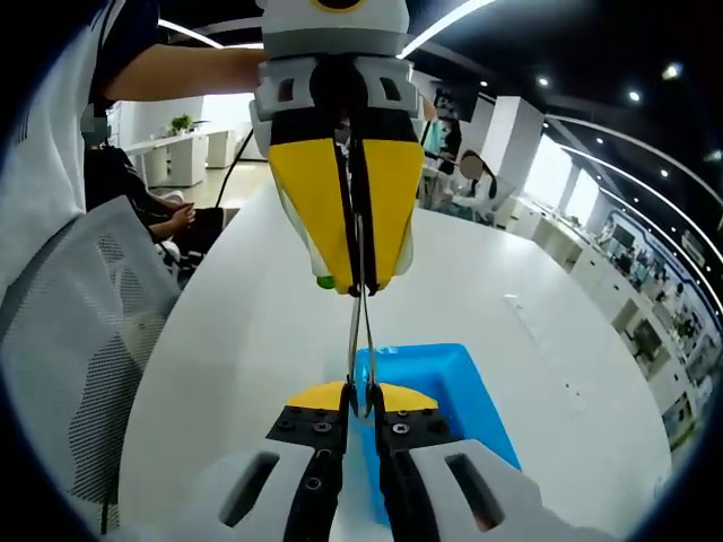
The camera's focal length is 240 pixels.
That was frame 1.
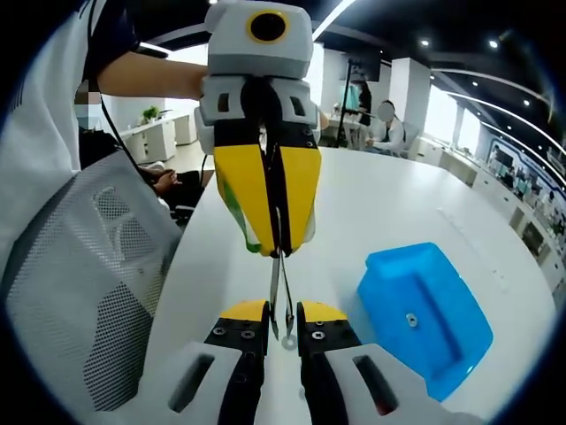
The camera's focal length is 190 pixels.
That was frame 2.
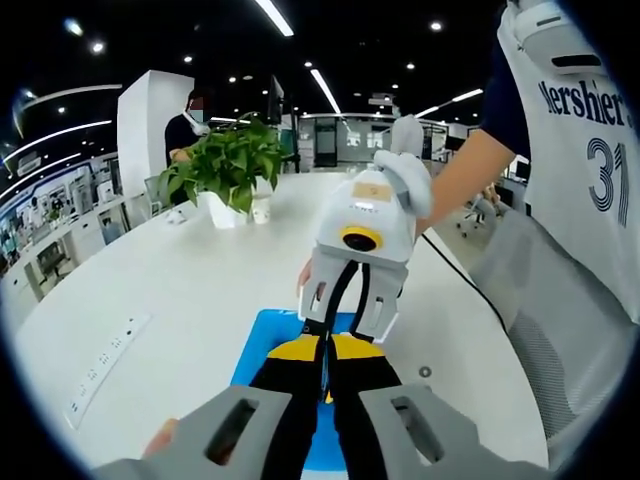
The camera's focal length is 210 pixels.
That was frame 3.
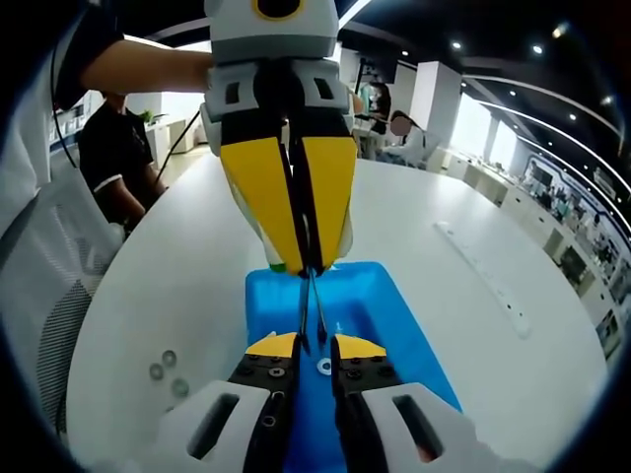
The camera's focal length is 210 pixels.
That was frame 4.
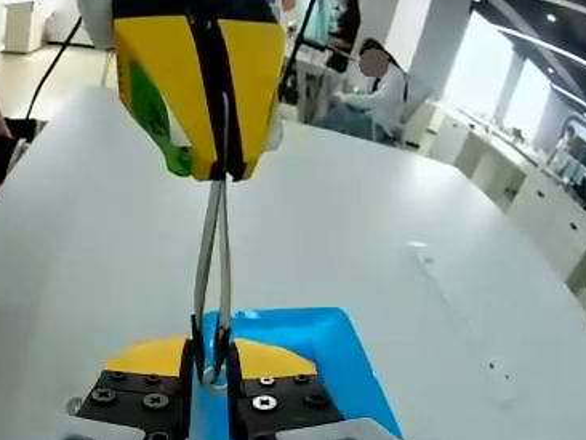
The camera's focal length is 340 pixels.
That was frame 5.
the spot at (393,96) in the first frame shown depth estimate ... 0.08 metres.
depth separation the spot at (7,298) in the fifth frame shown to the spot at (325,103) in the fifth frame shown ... 2.09 metres.
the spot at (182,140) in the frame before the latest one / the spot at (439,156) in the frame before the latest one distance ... 4.69 metres.
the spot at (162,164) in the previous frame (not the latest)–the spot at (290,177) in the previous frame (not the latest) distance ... 3.60 metres.
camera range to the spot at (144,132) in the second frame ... 2.32 metres.
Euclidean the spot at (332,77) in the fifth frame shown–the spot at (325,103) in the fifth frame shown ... 0.23 metres.
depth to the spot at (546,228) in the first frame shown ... 2.24 metres.
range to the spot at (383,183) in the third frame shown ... 0.14 metres.
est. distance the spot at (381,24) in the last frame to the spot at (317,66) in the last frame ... 2.41 metres.
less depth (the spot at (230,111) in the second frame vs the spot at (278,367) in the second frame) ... The spot at (230,111) in the second frame.
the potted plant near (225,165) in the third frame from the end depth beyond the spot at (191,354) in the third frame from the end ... 0.26 metres.
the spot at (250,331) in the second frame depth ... 0.07 metres.
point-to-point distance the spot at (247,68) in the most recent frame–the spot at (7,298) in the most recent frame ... 0.27 metres.
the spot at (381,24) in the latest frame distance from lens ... 3.81 metres.
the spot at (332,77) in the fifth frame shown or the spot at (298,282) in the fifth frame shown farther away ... The spot at (332,77) in the fifth frame shown.
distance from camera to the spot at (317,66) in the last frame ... 2.18 metres.
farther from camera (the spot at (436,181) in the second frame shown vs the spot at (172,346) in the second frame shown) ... The spot at (436,181) in the second frame shown.
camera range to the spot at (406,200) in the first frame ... 0.07 metres.
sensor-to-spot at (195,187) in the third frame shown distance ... 0.51 metres.
